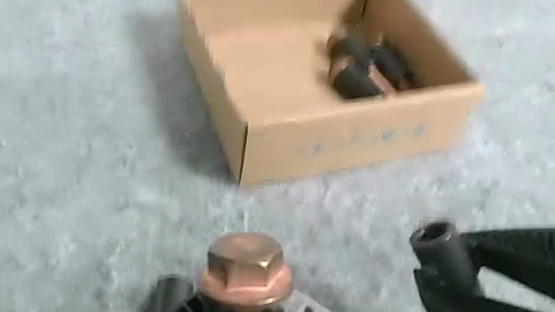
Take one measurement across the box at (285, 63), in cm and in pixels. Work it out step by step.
True size ≈ 16.0 cm
Opposite edges: (198, 79), (439, 36)
Size in pixels = √((439 − 198)² + (79 − 36)²) = 245 px
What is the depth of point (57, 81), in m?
0.343
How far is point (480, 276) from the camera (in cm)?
28.7
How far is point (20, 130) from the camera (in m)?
0.314
